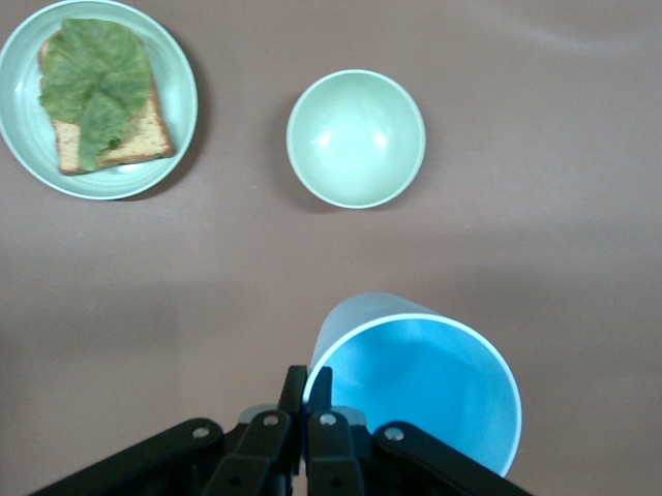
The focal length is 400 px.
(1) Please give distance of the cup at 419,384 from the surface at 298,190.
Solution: 29.5 cm
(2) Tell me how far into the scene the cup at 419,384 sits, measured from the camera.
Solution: 20.2 cm
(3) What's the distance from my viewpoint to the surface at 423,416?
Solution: 18.8 cm
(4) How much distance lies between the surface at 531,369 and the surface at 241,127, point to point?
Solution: 44.4 cm
